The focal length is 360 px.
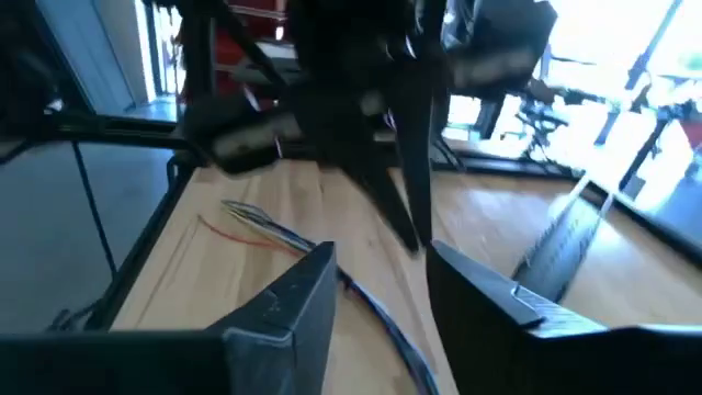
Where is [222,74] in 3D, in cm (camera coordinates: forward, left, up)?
(52.4, 19.1, 18.4)

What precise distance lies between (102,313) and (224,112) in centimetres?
24.8

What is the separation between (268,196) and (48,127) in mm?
361

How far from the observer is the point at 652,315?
401mm

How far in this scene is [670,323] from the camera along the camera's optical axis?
0.395m

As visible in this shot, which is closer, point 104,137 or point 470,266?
point 470,266

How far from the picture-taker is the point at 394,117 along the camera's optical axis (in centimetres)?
15.9

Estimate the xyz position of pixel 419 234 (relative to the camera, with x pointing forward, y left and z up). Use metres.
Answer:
(0.154, -0.030, -0.016)

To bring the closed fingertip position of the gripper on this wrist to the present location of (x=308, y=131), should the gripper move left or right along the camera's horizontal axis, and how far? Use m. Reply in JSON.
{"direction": "left", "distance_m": 0.030}

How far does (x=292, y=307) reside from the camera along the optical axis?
2.53 inches

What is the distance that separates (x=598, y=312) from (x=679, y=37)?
2.684 meters

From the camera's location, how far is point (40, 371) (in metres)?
0.033

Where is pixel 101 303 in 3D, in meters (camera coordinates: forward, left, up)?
(0.309, 0.219, -0.092)

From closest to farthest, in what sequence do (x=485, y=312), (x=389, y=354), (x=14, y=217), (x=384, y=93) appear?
(x=485, y=312)
(x=384, y=93)
(x=389, y=354)
(x=14, y=217)

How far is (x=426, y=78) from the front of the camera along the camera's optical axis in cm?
16.0

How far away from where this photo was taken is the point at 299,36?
0.169 meters

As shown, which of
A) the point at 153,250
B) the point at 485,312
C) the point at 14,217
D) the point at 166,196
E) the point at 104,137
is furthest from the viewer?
the point at 14,217

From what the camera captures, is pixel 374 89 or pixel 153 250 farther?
pixel 153 250

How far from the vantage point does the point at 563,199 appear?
0.628 meters

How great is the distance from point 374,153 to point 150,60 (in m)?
3.199

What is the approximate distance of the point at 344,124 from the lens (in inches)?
6.36

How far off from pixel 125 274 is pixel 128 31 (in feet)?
9.243

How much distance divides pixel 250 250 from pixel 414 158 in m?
0.289

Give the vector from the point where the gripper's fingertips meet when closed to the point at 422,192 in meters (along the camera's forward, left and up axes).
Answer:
(0.045, -0.020, 0.021)

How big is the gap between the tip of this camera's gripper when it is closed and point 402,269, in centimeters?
30.8

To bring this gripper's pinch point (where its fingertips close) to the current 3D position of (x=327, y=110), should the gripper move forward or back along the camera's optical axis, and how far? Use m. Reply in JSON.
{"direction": "forward", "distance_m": 0.053}
